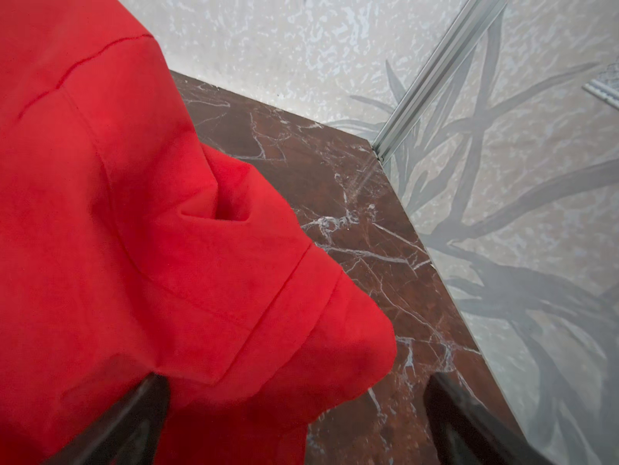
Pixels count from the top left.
Say whether pixel (412,375) sits closer to the lens than pixel (526,350) does. -> yes
Which of the two, pixel (366,136) or pixel (44,137), is further from the camera? Reply in plain English. -> Pixel (366,136) is further.
What distance separates pixel (406,113) from pixel (493,137) (inches)? Reply in plain English. -> It comes to 6 in.
does pixel (406,113) sit closer to the lens than pixel (493,137) does -> no
Estimate, in the real 3D scene, the distance from pixel (226,52) to pixel (526,350). Measure in inches. Reply in plain English. -> Somewhere around 21 in.
